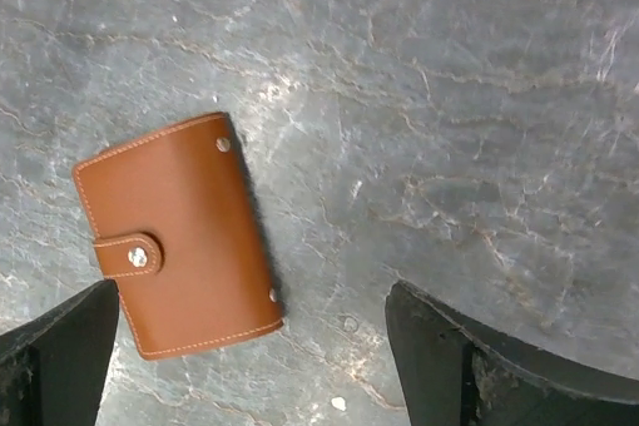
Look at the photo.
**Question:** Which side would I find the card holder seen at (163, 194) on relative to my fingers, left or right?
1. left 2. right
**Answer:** 1. left

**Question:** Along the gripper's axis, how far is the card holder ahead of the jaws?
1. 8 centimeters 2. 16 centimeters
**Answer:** 1. 8 centimeters

